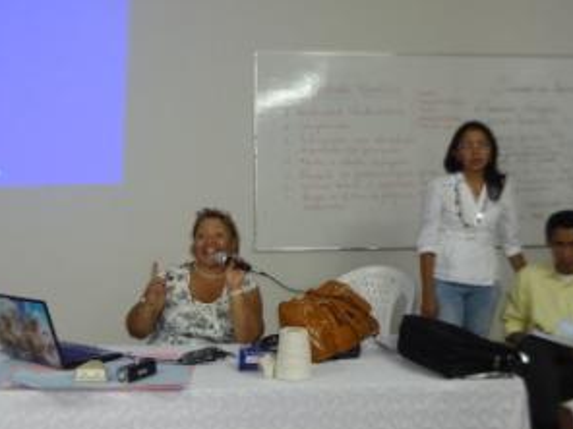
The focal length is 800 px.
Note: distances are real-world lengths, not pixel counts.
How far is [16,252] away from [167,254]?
0.76 metres

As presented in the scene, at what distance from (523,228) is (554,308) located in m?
1.34

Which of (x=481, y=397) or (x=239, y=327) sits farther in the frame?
(x=239, y=327)

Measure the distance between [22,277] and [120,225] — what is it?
0.57 m

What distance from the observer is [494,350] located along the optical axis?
219 centimetres

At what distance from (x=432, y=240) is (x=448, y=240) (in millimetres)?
62

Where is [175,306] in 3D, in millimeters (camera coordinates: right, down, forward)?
(-374, 310, 2669)

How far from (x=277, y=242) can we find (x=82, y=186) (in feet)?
3.42

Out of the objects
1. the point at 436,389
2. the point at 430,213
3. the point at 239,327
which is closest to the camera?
the point at 436,389

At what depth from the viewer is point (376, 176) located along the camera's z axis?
4.25 m

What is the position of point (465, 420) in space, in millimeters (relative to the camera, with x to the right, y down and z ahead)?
(482, 555, 2120)

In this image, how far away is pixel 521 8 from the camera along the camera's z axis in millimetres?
4318

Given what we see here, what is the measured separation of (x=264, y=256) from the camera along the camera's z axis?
4.22 metres

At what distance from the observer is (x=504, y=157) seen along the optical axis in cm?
430

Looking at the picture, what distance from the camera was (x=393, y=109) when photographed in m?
4.24

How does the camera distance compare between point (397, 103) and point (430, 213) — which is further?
point (397, 103)

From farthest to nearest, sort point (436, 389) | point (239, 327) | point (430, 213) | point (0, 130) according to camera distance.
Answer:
1. point (0, 130)
2. point (430, 213)
3. point (239, 327)
4. point (436, 389)

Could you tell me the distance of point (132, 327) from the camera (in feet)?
8.78

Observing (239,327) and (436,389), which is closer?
(436,389)

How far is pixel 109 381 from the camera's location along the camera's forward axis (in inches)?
82.8

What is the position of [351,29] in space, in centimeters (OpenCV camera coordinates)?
(33, -95, 421)

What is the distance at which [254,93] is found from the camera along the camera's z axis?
415cm

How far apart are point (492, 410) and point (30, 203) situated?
274 cm
